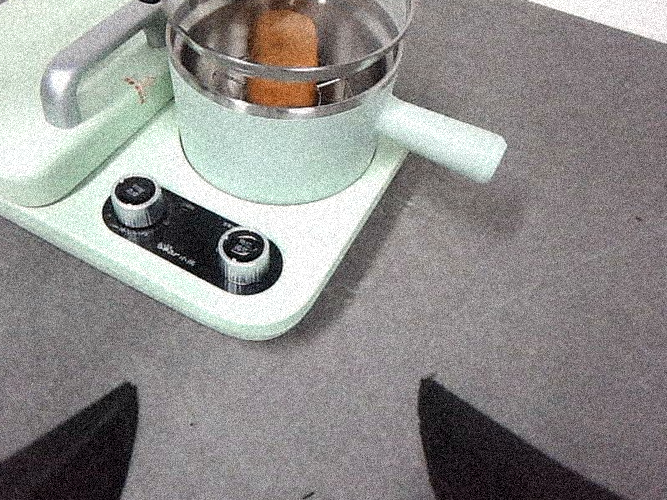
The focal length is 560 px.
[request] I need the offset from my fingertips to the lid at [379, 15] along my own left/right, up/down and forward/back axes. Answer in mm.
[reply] Roughly 70 mm right, 91 mm up and 319 mm forward.
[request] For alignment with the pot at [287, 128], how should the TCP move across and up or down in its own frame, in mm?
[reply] Just 6 mm right and 25 mm up.
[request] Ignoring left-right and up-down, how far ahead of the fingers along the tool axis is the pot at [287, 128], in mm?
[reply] Approx. 245 mm.
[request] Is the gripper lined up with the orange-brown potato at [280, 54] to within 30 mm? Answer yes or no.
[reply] No.
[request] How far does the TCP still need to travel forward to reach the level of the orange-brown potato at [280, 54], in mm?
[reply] 286 mm forward.
